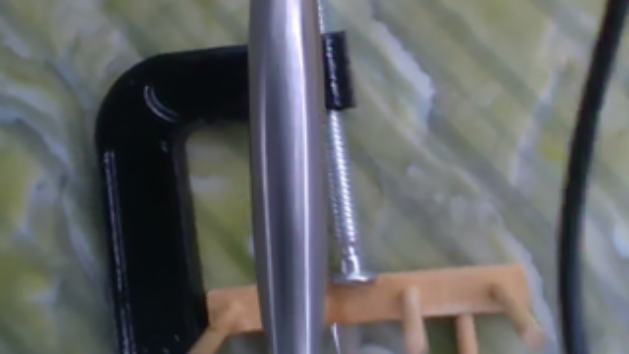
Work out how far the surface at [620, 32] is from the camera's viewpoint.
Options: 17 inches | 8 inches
17 inches
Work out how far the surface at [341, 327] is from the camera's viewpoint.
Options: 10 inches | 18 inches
18 inches
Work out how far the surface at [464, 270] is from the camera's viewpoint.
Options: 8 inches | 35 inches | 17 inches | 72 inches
17 inches
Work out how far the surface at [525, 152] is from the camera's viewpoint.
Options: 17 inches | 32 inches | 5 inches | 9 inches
17 inches
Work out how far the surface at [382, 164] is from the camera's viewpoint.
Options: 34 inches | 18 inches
18 inches
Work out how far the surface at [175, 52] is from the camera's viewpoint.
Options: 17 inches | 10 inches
17 inches
